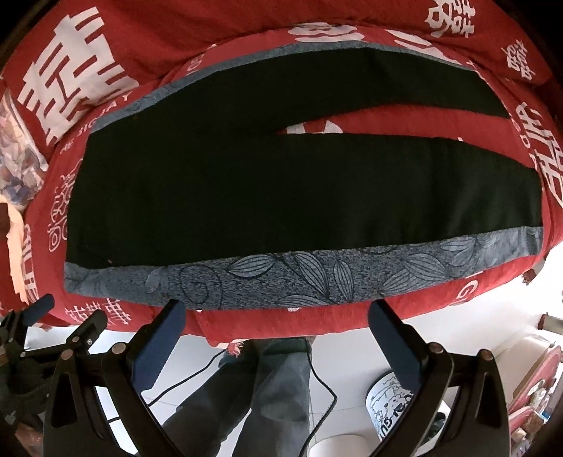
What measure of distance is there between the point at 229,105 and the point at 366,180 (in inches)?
7.48

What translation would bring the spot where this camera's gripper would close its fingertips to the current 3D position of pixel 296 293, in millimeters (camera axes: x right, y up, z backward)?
(18, -15, -77)

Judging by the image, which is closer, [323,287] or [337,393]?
[323,287]

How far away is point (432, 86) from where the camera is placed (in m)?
0.18

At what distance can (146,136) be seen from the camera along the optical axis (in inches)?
10.14

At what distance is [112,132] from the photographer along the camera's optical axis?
0.28 metres

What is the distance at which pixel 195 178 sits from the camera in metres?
0.22

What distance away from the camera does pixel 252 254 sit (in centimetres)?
20.9

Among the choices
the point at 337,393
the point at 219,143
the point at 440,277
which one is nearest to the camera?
the point at 440,277

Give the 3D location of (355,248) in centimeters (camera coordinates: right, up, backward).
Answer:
(7.5, -0.9, -19.6)

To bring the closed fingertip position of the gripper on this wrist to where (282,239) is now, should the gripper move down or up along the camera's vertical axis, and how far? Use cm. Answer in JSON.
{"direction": "up", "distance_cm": 3.6}

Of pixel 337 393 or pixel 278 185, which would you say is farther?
pixel 337 393

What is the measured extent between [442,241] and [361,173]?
4.46 inches

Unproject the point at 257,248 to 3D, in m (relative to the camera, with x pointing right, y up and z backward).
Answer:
(-0.019, -0.009, -0.208)

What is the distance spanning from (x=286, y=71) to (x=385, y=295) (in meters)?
0.30

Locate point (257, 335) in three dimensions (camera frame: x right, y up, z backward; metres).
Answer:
(-0.024, -0.123, -0.259)

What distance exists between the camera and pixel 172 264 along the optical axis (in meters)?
0.22

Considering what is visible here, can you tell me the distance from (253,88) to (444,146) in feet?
0.81

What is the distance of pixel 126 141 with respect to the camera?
266mm

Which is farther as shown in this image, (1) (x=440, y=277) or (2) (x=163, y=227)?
(2) (x=163, y=227)

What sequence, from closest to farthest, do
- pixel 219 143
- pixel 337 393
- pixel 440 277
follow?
pixel 440 277 → pixel 219 143 → pixel 337 393

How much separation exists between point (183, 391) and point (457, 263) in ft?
3.45

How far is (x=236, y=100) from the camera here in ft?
0.76

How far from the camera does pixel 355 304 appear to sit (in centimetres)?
21.8

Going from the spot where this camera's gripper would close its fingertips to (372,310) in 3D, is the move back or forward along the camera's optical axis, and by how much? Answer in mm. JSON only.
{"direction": "back", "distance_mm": 27}

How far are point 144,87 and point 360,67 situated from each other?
43.6 cm

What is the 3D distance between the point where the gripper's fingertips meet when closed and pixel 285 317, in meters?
0.11
